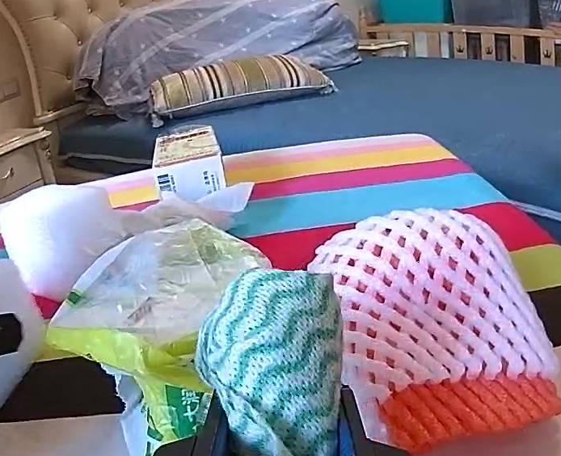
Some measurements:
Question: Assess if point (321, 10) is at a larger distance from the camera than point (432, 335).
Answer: Yep.

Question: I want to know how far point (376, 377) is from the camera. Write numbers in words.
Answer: Sixteen centimetres.

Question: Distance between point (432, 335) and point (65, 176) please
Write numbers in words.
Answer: One hundred ninety-eight centimetres.

